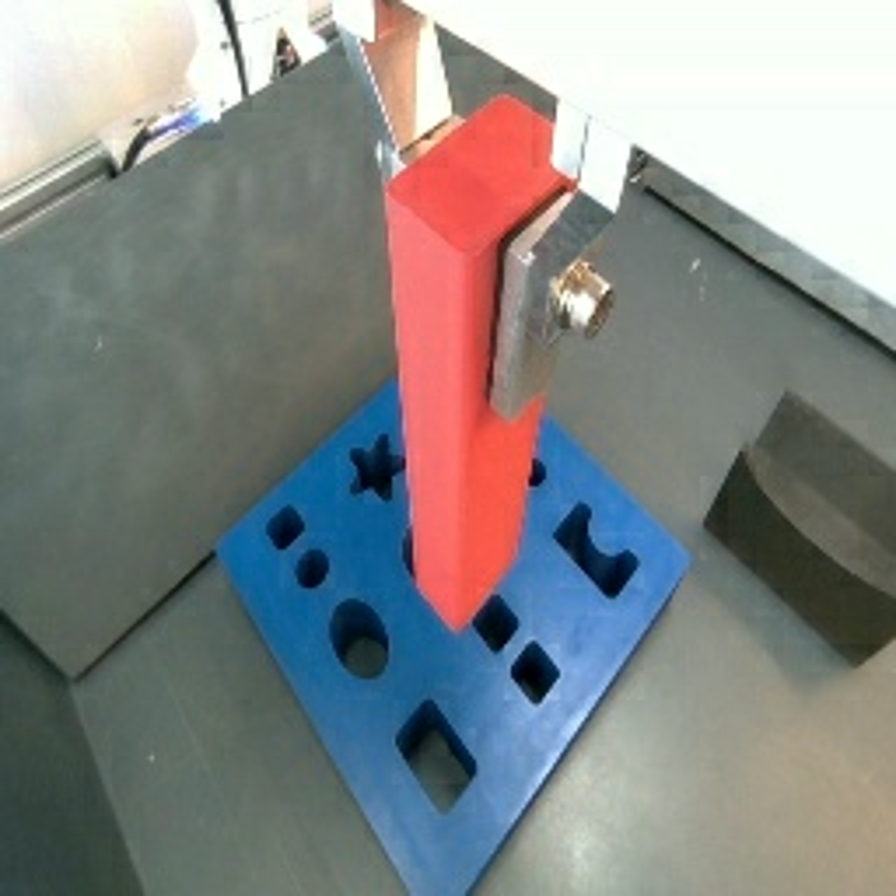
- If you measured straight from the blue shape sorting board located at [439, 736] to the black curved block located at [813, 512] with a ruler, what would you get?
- 28.4 cm
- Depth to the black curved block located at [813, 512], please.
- 37.9 cm
